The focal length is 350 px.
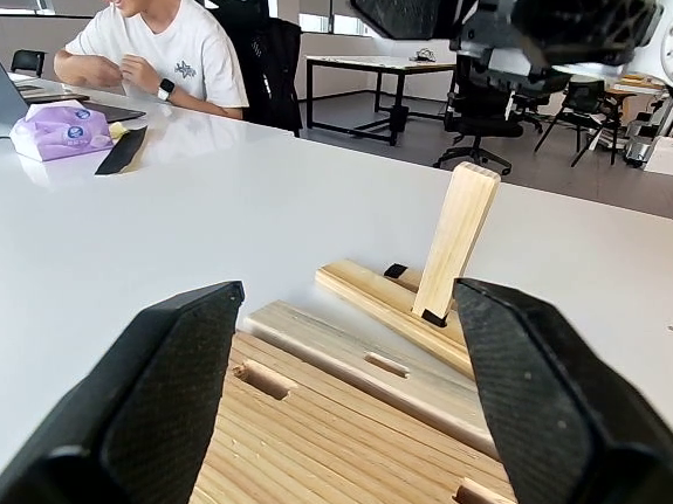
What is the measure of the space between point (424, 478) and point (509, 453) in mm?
123

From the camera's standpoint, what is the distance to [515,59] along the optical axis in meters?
0.169

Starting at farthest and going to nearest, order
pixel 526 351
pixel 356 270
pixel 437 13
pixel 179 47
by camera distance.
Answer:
1. pixel 179 47
2. pixel 356 270
3. pixel 437 13
4. pixel 526 351

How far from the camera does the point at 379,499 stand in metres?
0.157

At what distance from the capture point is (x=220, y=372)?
0.084m

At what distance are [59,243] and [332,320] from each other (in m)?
0.297

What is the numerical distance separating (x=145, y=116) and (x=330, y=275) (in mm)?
813

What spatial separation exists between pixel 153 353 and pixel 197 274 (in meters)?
0.293

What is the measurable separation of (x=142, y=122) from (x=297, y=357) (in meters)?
0.815

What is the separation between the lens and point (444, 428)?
0.657ft

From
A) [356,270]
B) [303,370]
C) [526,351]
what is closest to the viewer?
[526,351]

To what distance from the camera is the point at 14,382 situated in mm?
222

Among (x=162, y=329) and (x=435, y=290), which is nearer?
(x=162, y=329)

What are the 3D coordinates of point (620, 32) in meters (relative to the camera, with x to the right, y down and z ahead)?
(0.120, -0.093, 0.152)

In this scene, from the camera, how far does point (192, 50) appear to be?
0.965 m

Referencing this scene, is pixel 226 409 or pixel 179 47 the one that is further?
pixel 179 47

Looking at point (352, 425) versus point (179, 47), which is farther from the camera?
point (179, 47)

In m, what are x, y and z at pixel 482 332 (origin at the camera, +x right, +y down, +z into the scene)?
(0.034, 0.019, 0.081)

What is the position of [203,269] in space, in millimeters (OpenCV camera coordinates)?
(-129, 17, 341)

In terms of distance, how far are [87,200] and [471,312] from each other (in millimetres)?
508

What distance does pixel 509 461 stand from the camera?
6.7 cm

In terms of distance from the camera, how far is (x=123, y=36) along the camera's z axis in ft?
3.176

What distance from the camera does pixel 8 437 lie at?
19.1 centimetres
